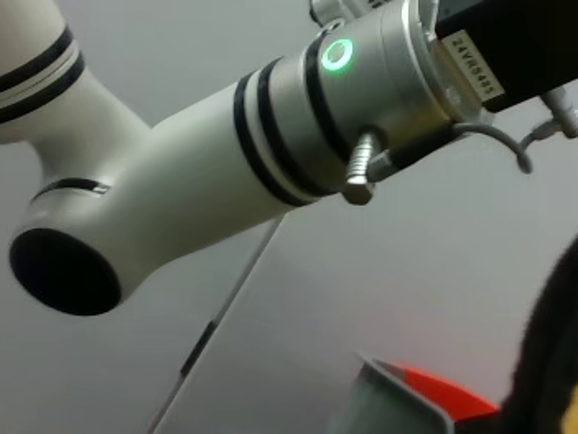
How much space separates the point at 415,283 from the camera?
678 millimetres

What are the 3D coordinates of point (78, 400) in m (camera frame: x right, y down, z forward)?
(-0.131, 0.115, 0.639)

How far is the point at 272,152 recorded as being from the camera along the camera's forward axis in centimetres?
36.3

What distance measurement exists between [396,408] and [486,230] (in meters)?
0.237

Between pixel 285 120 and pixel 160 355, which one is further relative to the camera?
pixel 160 355

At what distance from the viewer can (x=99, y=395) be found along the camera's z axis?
0.641 m

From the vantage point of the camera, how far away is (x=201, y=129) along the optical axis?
38.0cm

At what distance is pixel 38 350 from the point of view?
0.632 m

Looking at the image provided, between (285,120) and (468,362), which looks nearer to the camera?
(285,120)

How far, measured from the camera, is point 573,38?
31.3 cm

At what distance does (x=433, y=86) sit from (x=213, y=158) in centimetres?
9.4

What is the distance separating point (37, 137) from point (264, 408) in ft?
1.060

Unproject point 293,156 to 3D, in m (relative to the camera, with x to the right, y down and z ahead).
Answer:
(0.002, -0.022, 0.361)

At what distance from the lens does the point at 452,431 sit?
18.28 inches

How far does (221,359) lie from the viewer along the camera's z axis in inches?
25.74

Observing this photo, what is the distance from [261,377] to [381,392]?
184 mm

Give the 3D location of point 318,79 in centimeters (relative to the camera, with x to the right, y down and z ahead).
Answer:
(1.0, -4.8, 34.6)

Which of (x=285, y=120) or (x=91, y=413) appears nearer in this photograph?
(x=285, y=120)

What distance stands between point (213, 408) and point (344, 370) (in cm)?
9.0

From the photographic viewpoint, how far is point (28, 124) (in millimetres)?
384

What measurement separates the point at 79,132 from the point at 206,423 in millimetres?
312
